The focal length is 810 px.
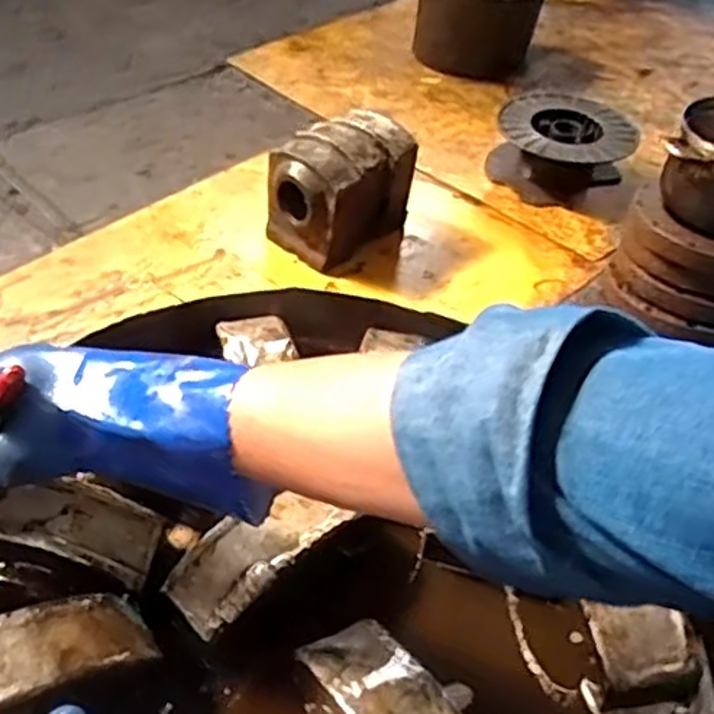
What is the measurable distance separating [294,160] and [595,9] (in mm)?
1148

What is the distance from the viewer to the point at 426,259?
1.437 m

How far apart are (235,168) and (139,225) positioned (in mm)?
232

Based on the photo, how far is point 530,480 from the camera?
0.292 metres

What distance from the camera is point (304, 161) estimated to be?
1.287m

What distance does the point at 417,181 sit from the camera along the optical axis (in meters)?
1.585

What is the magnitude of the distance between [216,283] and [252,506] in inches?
36.66

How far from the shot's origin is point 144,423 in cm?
41.8

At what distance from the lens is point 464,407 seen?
1.020 ft

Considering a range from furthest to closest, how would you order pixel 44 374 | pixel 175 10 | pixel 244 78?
pixel 175 10, pixel 244 78, pixel 44 374

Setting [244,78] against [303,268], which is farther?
[244,78]

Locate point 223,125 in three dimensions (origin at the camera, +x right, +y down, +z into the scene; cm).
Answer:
(-27.6, -46.5, 168.2)

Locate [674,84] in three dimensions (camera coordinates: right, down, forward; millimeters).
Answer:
(673, -577, 1927)

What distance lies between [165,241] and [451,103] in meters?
0.711

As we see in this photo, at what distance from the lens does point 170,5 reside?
206.3 cm

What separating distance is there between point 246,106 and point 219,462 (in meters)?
1.455

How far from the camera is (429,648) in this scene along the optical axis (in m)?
0.569

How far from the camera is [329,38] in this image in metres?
1.904

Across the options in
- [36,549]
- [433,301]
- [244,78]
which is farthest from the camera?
[244,78]

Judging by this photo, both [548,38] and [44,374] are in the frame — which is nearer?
[44,374]

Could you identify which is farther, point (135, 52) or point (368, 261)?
point (135, 52)

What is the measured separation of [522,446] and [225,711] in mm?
331

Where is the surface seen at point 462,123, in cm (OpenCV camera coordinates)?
(20.2, -45.8, 171.8)
